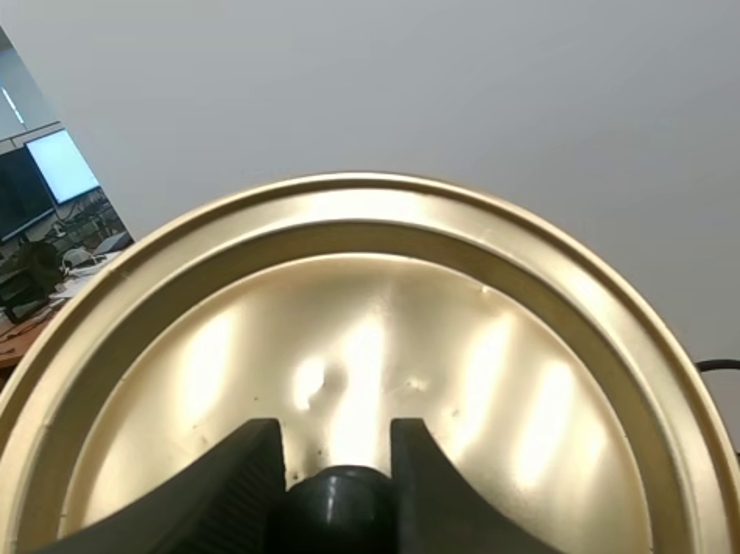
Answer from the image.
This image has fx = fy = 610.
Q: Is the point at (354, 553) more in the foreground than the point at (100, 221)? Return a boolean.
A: True
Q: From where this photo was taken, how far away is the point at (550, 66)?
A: 48.3 cm.
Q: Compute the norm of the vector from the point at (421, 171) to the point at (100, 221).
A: 360.7 cm.
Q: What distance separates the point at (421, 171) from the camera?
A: 55.5 cm.
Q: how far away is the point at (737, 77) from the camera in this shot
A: 44.9 cm.
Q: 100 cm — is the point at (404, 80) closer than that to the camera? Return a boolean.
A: True
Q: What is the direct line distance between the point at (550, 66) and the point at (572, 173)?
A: 9.3 cm.
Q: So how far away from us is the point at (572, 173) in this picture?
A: 51.8 cm.
